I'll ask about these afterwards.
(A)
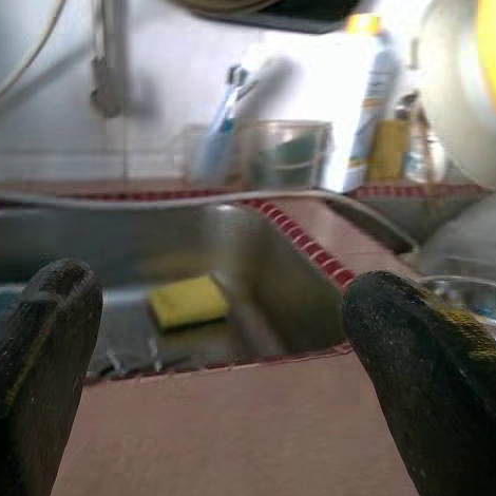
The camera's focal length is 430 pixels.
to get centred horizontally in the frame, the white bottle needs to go left.
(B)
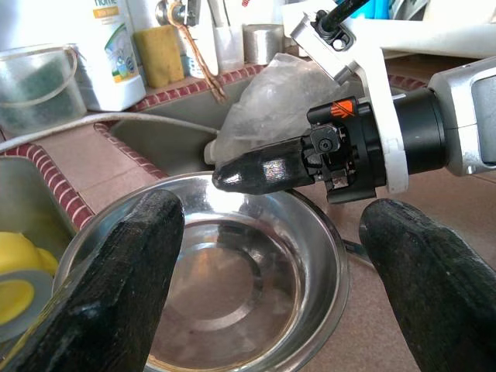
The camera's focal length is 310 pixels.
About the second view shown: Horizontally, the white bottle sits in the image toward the left.
